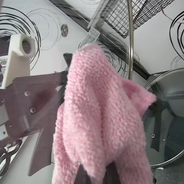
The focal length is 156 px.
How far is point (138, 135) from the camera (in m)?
0.08
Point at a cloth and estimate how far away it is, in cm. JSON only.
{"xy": [96, 109], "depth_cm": 8.7}
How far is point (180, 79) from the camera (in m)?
0.52
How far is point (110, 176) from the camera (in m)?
0.08
